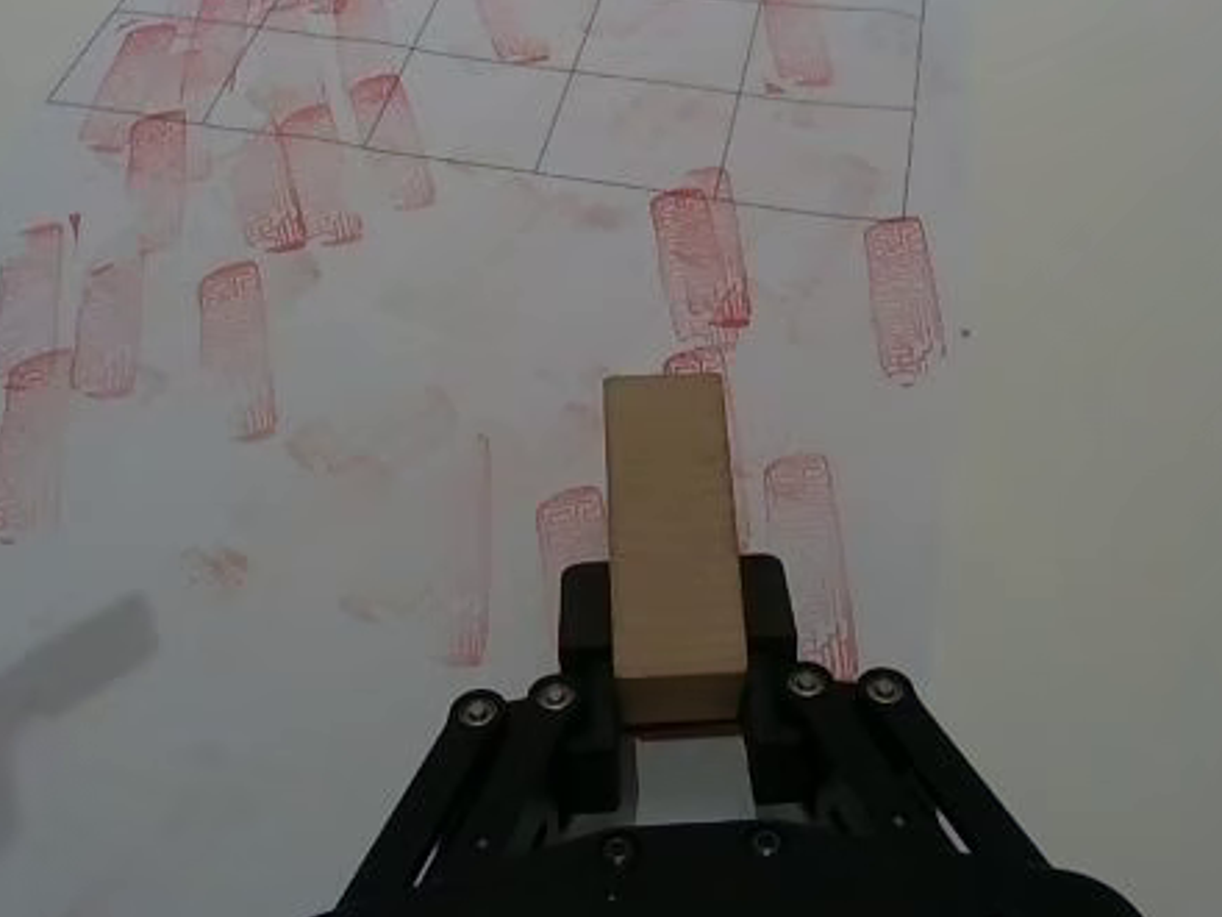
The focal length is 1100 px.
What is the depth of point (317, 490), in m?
0.18
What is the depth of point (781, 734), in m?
0.14
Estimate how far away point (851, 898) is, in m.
0.10
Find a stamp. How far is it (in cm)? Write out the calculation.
Location: (673, 532)
Opposite edges: (669, 377), (682, 727)
Size in pixels = √((682 − 669)² + (727 − 377)²) = 350 px
Actual size ≈ 5.2 cm
Distance = focal length × actual size ÷ size in pixels = 1100 × 5.2 ÷ 350 = 16.3 cm
